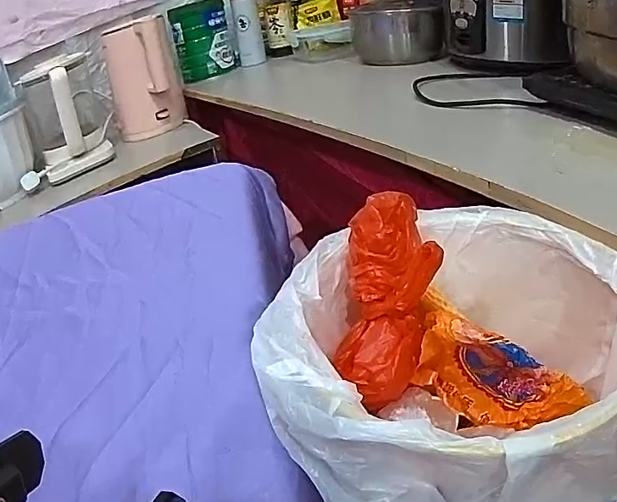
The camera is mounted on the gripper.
The photo places the knotted orange plastic bag located at (386, 272) at a depth of 37.3 cm.
Measured from the camera, the closer of the purple-covered table located at (80, 339) and the white plastic bag located at (453, 486) is the white plastic bag.
In the real scene, the white plastic bag located at (453, 486) and the purple-covered table located at (80, 339) are separated by 32.9 cm, point to point.
Of the two, point (427, 54) and the orange snack wrapper located at (504, 375), the one nearest the camera is the orange snack wrapper located at (504, 375).
Between point (375, 275) and point (535, 181), the one more in the foreground is point (375, 275).
